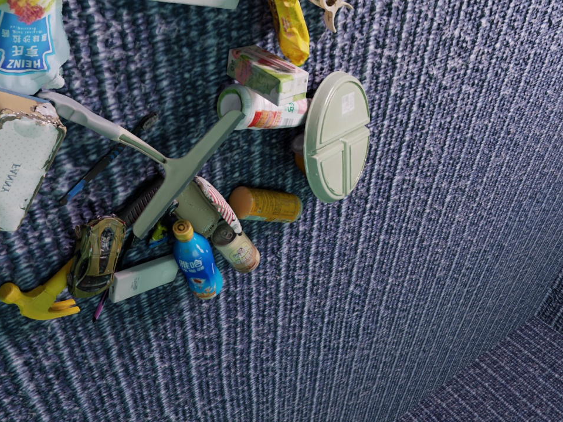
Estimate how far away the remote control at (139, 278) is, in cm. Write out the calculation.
Opposite edges: (109, 290), (177, 265)
Actual span parallel to the image plane ≈ 12.4 cm
Span in pixels = √((177 - 109)² + (290 - 265)²) = 72 px
Focal length ≈ 540 px
Distance = focal length · actual span / span in pixels = 540 · 12.4 / 72 = 93.0 cm
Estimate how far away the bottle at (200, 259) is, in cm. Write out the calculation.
Opposite edges: (176, 221), (214, 297)
Actual span parallel to the image plane ≈ 14.7 cm
Span in pixels = √((214 - 176)² + (297 - 221)²) = 85 px
Distance = focal length · actual span / span in pixels = 540 · 14.7 / 85 = 93.4 cm
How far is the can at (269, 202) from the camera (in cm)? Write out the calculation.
Opposite edges: (228, 201), (302, 211)
Actual span parallel to the image plane ≈ 13.6 cm
Span in pixels = √((302 - 228)² + (211 - 201)²) = 75 px
Distance = focal length · actual span / span in pixels = 540 · 13.6 / 75 = 97.9 cm
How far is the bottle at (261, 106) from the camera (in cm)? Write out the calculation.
Opposite edges: (216, 102), (304, 121)
Actual span parallel to the image plane ≈ 14.1 cm
Span in pixels = √((304 - 216)² + (121 - 102)²) = 90 px
Distance = focal length · actual span / span in pixels = 540 · 14.1 / 90 = 84.6 cm
